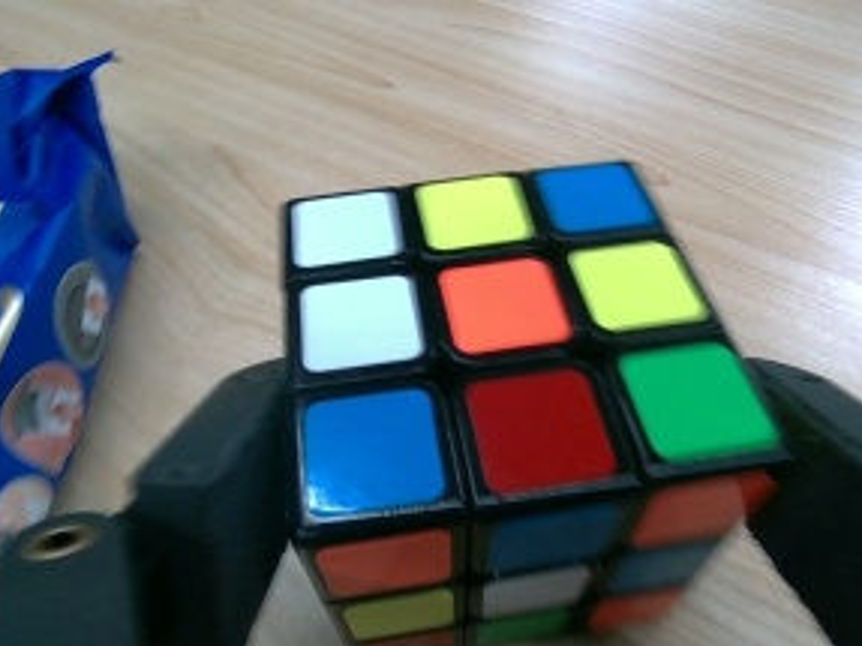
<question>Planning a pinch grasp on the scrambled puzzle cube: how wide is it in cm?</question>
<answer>5.2 cm.</answer>
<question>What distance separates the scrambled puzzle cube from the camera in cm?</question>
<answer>8.1 cm.</answer>
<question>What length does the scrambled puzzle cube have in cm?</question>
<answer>7.6 cm.</answer>
